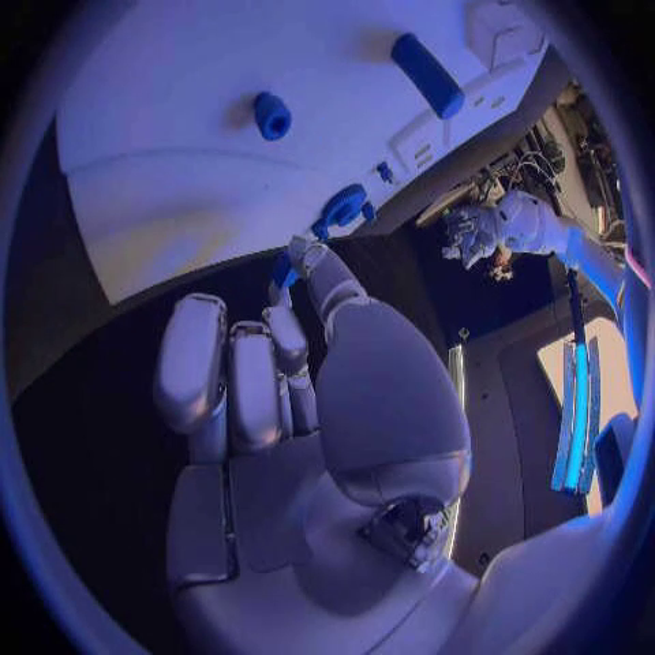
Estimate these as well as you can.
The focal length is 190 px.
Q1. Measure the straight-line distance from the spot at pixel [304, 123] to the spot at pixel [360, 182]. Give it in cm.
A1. 13.1 cm.

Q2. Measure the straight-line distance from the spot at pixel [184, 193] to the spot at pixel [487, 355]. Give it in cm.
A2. 287.9 cm.

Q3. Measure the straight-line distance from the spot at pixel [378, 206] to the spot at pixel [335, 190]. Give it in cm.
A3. 17.2 cm.

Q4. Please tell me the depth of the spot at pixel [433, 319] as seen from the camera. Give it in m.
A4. 2.131 m.

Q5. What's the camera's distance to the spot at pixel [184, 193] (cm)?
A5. 7.6 cm.

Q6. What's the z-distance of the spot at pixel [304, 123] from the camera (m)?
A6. 0.081 m.

